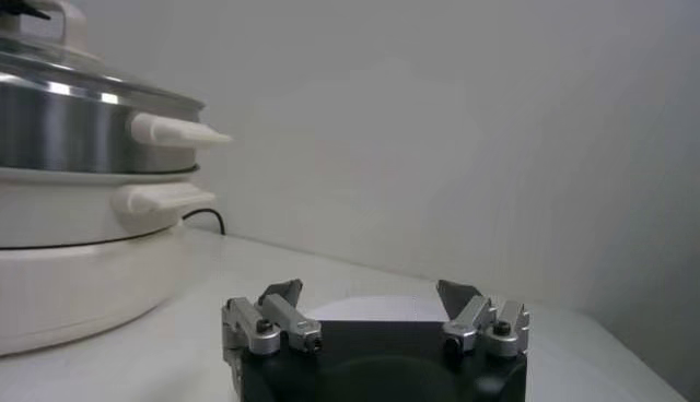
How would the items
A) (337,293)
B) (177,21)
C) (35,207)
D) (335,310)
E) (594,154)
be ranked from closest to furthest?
1. (35,207)
2. (335,310)
3. (337,293)
4. (594,154)
5. (177,21)

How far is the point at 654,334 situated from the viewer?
0.583 metres

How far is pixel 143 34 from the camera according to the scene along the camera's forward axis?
65.8 cm

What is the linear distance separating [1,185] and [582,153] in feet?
2.236

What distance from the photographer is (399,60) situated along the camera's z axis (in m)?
0.584

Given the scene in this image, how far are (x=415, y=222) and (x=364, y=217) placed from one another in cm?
8.7

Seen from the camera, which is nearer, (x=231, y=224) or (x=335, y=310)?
(x=335, y=310)

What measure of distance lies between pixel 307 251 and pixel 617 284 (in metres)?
0.522

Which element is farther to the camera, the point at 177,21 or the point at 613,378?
the point at 177,21

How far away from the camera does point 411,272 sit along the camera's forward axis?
0.627 metres

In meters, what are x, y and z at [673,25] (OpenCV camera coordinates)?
(0.465, -0.258, 0.519)

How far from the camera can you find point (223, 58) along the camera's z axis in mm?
636

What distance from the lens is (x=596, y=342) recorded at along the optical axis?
490 mm

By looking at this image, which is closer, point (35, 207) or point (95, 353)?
point (35, 207)

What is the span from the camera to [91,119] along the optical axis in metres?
0.264

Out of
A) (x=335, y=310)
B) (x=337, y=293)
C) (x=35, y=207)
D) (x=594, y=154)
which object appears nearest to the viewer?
(x=35, y=207)

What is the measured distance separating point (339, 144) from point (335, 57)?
146mm

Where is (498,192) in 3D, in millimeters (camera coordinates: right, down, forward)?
(237, -16, 589)

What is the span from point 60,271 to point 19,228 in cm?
4.1

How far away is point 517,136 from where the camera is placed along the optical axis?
0.572 m

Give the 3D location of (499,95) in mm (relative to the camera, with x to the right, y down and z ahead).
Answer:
(231, -170, 568)

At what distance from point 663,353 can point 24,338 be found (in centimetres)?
83.3

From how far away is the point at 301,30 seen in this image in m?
0.606
